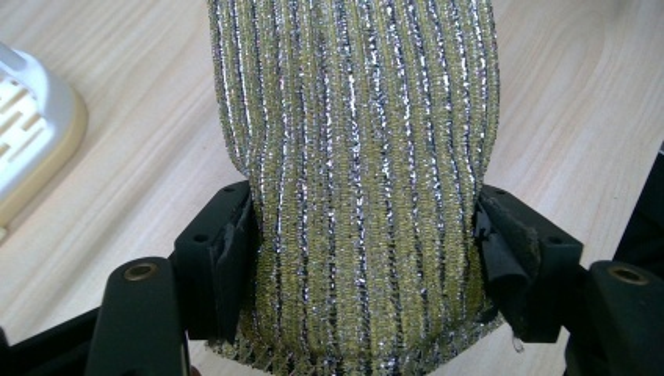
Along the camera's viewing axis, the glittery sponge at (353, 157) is 8.1cm out.
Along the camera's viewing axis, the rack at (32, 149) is 16.5cm out.
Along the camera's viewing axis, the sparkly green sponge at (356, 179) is 8.0cm out.
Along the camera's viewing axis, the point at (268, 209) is 8.1cm out.
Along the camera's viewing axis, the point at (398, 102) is 8.2cm out.
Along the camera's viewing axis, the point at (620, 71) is 19.2cm out.
